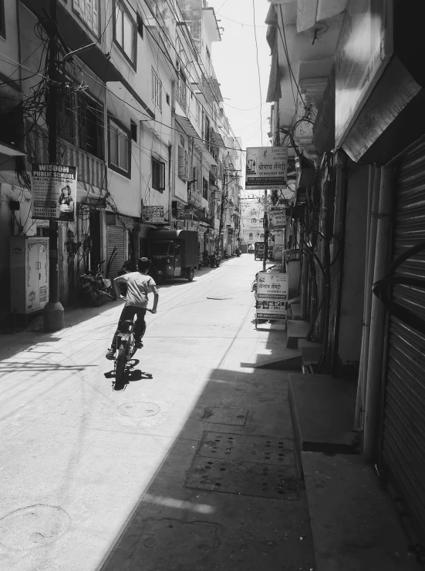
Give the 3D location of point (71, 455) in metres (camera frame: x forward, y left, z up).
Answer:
(3.90, 1.32, -1.59)

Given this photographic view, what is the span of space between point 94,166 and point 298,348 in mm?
9668

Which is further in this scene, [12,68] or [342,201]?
[12,68]

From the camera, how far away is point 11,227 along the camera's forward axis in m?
9.91

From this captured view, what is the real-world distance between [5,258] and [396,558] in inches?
387

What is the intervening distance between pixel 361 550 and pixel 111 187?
49.2 feet

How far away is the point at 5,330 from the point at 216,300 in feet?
24.9

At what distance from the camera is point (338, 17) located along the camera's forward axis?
4.00 m

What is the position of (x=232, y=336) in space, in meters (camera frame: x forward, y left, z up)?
(9.39, -0.45, -1.14)

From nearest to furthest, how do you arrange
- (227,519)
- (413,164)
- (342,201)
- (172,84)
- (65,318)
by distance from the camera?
(413,164) < (227,519) < (342,201) < (65,318) < (172,84)

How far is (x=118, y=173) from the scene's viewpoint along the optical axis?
1631 centimetres

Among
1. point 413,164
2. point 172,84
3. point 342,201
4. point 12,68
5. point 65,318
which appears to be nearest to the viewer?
point 413,164

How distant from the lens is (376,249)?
3006 mm

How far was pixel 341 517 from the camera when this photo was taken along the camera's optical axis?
248 centimetres

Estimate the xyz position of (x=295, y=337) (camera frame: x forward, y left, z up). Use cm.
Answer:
(805, -160, -100)

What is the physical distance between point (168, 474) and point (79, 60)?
12.2 meters

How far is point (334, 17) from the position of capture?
4.01 m

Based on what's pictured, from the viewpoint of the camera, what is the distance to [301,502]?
3.27m

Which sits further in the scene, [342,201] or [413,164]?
[342,201]

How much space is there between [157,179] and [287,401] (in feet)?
61.4

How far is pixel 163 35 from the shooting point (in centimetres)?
2162

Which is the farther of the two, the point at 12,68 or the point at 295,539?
the point at 12,68

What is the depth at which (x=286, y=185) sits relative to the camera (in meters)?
10.8
